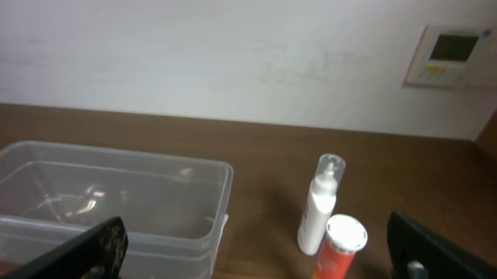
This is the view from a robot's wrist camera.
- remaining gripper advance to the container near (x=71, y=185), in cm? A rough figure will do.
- Approximately 25 cm.
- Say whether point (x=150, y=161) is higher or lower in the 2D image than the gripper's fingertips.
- In the 2D image, point (x=150, y=161) appears higher than the gripper's fingertips.
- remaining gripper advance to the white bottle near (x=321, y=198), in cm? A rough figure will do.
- Approximately 17 cm.
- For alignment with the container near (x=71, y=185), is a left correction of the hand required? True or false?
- true
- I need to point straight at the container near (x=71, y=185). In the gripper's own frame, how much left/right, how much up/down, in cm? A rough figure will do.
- Aligning the claw with the container near (x=71, y=185) in the gripper frame takes 28 cm to the left and 16 cm down.
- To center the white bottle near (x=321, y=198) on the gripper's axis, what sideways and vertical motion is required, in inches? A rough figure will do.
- Go 3 in to the right and 5 in down.
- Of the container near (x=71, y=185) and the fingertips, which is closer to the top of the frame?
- The container near (x=71, y=185) is closer to the top edge than the fingertips.
